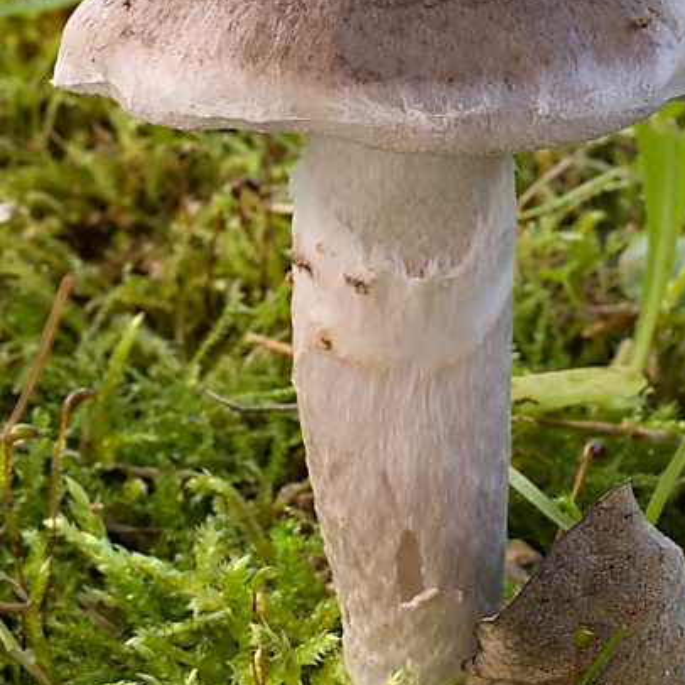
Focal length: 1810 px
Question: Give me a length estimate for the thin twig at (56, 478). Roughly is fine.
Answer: 22 millimeters

